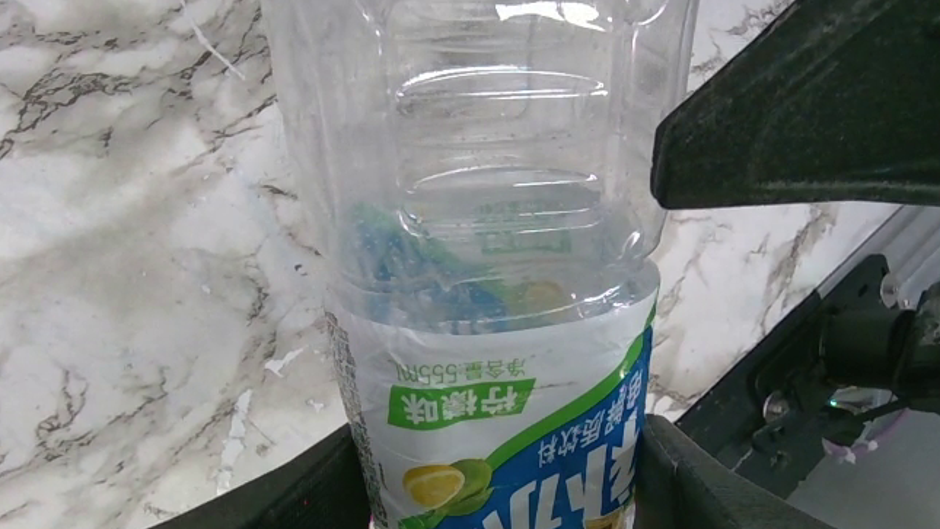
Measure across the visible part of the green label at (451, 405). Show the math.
Real span ≈ 2.3 cm
Edges: (389, 409), (526, 402)
Span in the image = √((526 − 389)² + (409 − 402)²) = 137 px
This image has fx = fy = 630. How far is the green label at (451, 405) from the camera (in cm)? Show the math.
Depth = focal length × real span / span in the image = 630 × 2.3 / 137 = 10.6 cm
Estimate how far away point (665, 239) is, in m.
0.414
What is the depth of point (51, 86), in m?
0.235
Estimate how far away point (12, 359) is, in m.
0.234
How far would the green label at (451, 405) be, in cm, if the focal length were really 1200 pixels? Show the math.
Depth = focal length × real span / span in the image = 1200 × 2.3 / 137 = 20.1 cm
